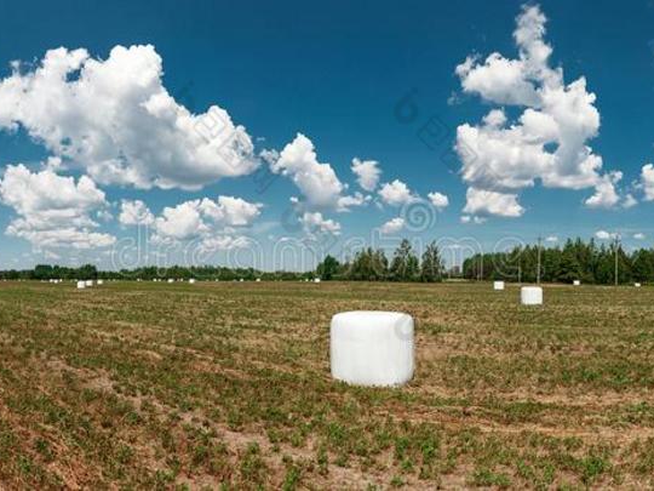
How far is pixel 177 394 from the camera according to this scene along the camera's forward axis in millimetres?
13270

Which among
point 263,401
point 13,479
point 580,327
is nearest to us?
point 13,479

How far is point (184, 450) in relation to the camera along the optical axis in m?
10.2

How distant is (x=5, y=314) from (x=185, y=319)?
26.4 feet

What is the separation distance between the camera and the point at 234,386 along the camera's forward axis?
47.7ft

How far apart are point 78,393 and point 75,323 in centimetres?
1398

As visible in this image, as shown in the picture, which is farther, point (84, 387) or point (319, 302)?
point (319, 302)

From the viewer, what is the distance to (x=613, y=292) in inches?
2519

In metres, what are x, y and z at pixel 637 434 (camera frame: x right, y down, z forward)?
(6.11, 3.72, 11.36)

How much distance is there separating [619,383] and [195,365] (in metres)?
11.9

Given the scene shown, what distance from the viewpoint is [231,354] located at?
62.9 feet

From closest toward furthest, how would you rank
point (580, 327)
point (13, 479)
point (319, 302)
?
point (13, 479) < point (580, 327) < point (319, 302)

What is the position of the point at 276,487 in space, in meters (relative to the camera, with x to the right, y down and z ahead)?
(-0.77, 3.73, 8.94)

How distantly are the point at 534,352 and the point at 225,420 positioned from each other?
12.5m

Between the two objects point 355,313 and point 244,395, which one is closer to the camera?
point 244,395

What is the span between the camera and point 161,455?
9.96m

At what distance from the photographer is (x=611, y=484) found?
29.9ft

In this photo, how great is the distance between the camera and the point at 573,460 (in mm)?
9901

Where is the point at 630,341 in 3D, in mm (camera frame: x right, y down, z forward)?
(11629, 3674, 22136)

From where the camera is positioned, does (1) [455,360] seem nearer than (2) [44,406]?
No

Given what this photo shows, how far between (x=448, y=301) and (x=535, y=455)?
35.2 m

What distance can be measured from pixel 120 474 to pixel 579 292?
62975 millimetres

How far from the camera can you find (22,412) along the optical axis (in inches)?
444
